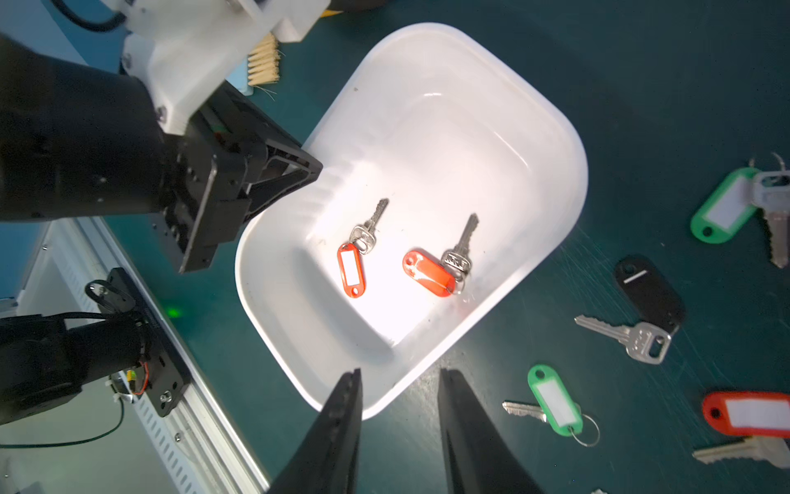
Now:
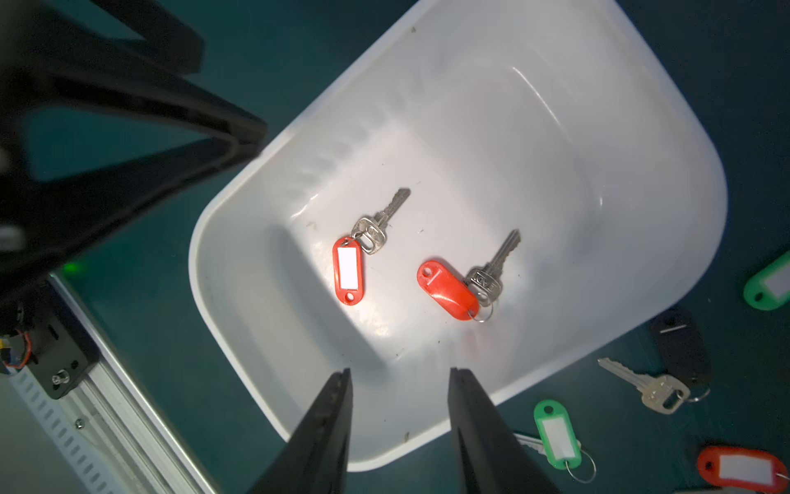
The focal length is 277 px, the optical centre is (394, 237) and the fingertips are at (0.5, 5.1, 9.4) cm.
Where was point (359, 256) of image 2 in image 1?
[357, 257]
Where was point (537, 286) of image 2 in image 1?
[499, 257]
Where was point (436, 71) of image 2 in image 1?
[387, 110]
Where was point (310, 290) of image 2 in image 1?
[326, 293]
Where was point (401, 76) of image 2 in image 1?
[363, 120]
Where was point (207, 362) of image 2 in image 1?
[263, 371]
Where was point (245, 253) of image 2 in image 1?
[274, 266]
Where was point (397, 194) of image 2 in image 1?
[379, 204]
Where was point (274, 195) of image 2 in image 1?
[291, 222]
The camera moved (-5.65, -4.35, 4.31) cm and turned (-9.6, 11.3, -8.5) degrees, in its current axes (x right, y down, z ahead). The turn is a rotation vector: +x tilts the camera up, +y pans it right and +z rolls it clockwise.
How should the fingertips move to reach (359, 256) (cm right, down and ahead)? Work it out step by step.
Same point in image 1: (357, 257)
Lens distortion: small
With the camera's turn undone = (357, 257) rotated by (9.6, -11.3, 8.5) degrees = (300, 200)
Parallax in x = 300 - 359 = -59 px
Pixels from centre = 300 - 394 = -94 px
Depth = (focal length × move right - pixels from centre × move ahead) / parallax = (277 × (-5.65) - (-94) × 4.31) / (-59) = (-1565.05 - (-405.14)) / (-59) = -1159.91 / (-59) = 19.7 cm
Right of the camera = (x - centre x) × depth / focal length = (359 - 394) × 19.7 / 277 = -2.5 cm
Down from the camera = (y - centre y) × depth / focal length = (256 - 237) × 19.7 / 277 = 1.4 cm
From the fingertips = (right, down, depth) - fingertips = (-2.5, 1.4, 19.7) - (0.5, 5.1, 9.4) = (-3.0, -3.7, 10.3) cm
Between the fingers? no
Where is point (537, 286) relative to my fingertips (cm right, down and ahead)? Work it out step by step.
Same point in image 1: (499, 257)
Lens distortion: small
With the camera's turn undone = (499, 257) rotated by (9.6, -11.3, 8.5) degrees = (440, 221)
Parallax in x = 440 - 537 = -97 px
Pixels from centre = 440 - 394 = 46 px
Depth = (focal length × move right - pixels from centre × move ahead) / parallax = (277 × (-5.65) - 46 × 4.31) / (-97) = (-1565.05 - 198.26) / (-97) = -1763.31 / (-97) = 18.2 cm
Right of the camera = (x - centre x) × depth / focal length = (537 - 394) × 18.2 / 277 = 9.4 cm
Down from the camera = (y - centre y) × depth / focal length = (286 - 237) × 18.2 / 277 = 3.2 cm
From the fingertips = (right, down, depth) - fingertips = (9.4, 3.2, 18.2) - (0.5, 5.1, 9.4) = (8.9, -1.9, 8.8) cm
Between the fingers? no
